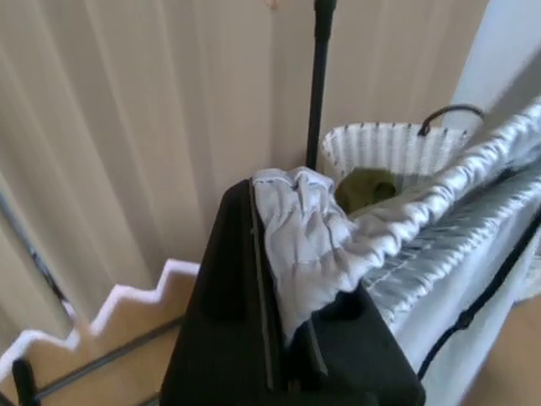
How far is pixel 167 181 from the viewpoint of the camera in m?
1.022

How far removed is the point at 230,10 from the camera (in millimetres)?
849

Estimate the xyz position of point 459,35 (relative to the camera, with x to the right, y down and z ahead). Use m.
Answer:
(0.565, -0.505, 1.312)

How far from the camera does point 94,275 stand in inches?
42.62

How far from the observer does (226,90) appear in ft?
3.158

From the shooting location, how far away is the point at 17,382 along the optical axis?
0.988 m

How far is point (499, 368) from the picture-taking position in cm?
108.0

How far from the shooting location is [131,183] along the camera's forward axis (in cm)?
97.0

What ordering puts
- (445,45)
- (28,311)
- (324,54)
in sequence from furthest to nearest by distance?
1. (445,45)
2. (28,311)
3. (324,54)

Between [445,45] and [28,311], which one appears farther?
[445,45]

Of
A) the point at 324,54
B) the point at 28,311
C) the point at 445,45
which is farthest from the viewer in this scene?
the point at 445,45

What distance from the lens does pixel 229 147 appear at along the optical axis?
3.529ft

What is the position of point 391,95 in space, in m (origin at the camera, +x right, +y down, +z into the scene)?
(0.358, -0.321, 1.287)

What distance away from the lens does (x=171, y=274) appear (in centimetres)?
125.2

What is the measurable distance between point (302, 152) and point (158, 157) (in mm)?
436

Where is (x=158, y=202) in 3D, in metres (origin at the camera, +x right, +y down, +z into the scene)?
(-0.289, -0.002, 1.058)

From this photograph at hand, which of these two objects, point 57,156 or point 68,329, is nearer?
point 57,156

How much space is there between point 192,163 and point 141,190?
140 mm

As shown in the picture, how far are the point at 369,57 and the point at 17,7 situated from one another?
0.831 m

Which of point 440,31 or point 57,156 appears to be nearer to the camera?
point 57,156

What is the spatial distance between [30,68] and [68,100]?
83mm

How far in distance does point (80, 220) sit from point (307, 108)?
640mm

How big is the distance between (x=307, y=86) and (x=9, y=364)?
3.464ft
